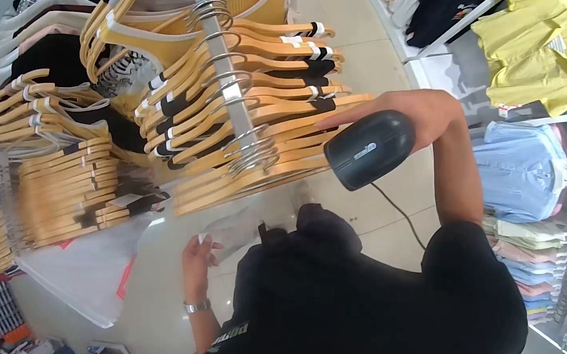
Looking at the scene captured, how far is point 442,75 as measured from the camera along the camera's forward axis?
3.704 ft

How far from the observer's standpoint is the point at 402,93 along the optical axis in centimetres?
24.7

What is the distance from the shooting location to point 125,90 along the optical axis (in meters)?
0.546

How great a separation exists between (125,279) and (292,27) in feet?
2.357

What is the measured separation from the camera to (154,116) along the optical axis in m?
0.375

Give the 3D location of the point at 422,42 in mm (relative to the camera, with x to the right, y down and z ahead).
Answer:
(765, -756, 1043)

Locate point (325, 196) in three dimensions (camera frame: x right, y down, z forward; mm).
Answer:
(230, 106, 1342)

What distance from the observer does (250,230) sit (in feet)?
2.433

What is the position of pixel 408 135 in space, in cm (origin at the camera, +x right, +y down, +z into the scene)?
(13.6, -4.6, 24.0)

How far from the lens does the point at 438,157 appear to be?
12.33 inches

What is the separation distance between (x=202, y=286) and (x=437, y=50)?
1.576m

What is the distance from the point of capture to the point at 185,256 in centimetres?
47.1

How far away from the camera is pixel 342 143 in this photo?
0.259 metres

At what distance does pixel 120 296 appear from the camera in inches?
19.73
